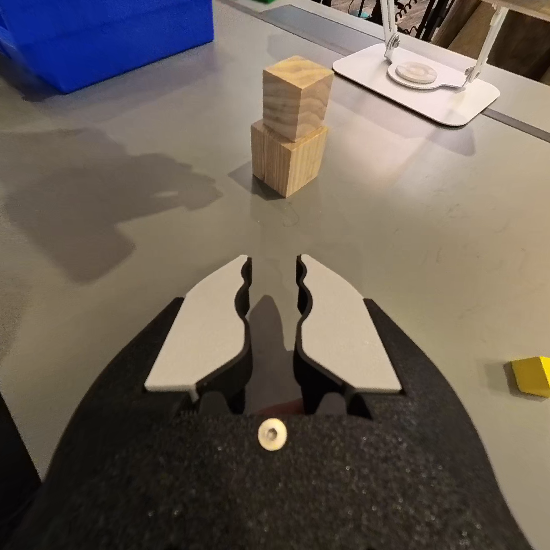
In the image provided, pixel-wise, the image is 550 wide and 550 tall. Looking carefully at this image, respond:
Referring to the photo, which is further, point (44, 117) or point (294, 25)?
point (294, 25)

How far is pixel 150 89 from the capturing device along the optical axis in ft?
1.05

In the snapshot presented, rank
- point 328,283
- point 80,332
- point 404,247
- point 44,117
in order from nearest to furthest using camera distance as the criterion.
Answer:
point 328,283 → point 80,332 → point 404,247 → point 44,117

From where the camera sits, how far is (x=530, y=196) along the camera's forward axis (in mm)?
251

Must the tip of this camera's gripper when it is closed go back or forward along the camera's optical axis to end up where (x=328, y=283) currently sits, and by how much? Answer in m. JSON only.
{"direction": "back", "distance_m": 0.041}

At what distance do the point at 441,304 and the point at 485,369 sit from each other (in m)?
0.05

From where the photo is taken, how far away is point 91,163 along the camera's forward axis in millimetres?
244

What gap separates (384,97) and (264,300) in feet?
1.19

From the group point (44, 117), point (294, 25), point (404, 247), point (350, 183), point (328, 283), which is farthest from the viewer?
point (294, 25)

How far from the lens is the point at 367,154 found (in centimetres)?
27.3

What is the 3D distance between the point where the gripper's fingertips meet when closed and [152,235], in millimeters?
126

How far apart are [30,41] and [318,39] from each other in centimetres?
43.0

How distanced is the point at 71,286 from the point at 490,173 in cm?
43.4

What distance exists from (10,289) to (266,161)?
0.23m

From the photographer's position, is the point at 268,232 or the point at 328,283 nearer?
the point at 328,283

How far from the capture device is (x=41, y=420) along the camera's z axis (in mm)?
137

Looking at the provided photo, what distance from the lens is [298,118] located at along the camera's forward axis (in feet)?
0.58

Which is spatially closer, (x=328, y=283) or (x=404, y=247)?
(x=328, y=283)

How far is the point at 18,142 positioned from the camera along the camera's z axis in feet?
0.83

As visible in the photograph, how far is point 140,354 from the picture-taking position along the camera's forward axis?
0.07 m

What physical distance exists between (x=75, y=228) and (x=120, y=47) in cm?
28.9

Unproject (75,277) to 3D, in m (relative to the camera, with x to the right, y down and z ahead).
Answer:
(-0.157, 0.002, 0.181)

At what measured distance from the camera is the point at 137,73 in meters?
0.34

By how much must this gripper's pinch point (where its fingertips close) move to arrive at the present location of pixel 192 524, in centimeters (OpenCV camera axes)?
(-1.3, 5.1, -10.5)

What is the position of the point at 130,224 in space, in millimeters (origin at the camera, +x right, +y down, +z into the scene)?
(-130, -45, 209)

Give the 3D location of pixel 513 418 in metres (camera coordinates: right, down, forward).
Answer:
(0.153, 0.092, 0.148)

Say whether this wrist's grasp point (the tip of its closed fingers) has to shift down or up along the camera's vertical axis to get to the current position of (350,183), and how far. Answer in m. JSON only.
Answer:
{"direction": "up", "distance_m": 0.088}
